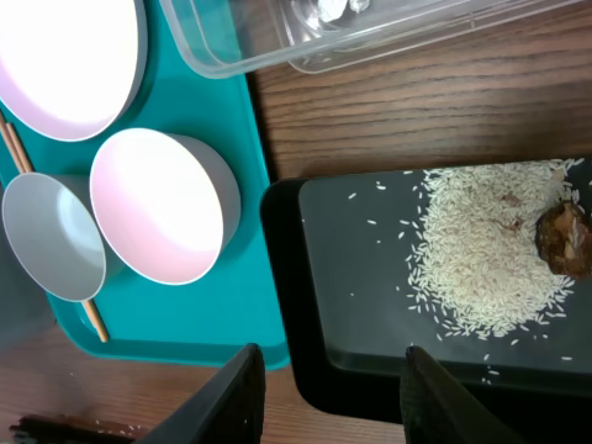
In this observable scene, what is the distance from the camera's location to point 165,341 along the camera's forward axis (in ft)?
1.38

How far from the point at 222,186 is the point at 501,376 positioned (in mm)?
246

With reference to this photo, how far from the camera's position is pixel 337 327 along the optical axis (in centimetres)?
32.8

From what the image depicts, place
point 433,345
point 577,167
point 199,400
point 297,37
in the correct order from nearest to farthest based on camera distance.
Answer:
point 199,400
point 577,167
point 297,37
point 433,345

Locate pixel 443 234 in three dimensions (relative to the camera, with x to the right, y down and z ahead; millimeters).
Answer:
(100, 9, 265)

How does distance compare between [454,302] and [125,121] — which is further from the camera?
[125,121]

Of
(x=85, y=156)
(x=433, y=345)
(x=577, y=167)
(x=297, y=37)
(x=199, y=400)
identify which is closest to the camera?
(x=199, y=400)

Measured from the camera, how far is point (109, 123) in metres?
0.33

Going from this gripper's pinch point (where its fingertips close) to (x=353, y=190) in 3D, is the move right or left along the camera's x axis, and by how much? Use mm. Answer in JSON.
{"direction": "right", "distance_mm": 33}

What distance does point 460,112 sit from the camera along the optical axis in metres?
0.24

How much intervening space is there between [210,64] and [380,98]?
0.12 meters

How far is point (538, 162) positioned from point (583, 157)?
0.080 ft

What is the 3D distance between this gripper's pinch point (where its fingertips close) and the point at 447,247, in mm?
197

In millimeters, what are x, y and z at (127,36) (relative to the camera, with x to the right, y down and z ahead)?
(-127, -141, 313)

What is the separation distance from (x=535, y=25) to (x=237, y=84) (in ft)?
0.64

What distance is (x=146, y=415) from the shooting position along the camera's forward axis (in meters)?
0.48

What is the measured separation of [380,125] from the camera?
0.27 metres

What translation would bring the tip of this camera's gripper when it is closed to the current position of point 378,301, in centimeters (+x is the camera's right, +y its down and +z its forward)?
(5.5, 2.7, 20.9)

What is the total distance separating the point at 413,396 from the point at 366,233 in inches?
8.43

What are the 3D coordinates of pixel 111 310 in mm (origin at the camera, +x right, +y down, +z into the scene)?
(-194, 93, 440)

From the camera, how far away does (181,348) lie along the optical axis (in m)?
0.41

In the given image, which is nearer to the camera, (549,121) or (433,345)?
(549,121)

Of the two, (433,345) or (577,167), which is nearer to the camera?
(577,167)

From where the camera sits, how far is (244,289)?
35.5cm

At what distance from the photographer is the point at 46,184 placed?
0.39m

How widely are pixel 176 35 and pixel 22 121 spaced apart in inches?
10.12

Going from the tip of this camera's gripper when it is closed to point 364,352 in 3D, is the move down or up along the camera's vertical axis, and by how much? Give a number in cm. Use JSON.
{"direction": "down", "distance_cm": 7.2}
